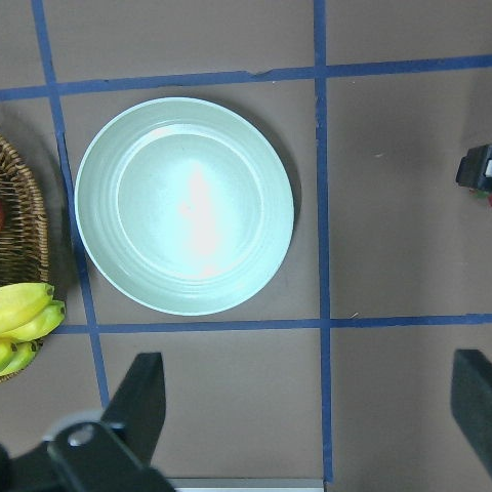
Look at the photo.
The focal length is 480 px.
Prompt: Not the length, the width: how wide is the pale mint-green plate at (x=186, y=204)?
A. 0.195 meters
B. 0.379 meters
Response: A

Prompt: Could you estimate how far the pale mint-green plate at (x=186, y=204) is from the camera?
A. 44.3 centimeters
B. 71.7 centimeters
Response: A

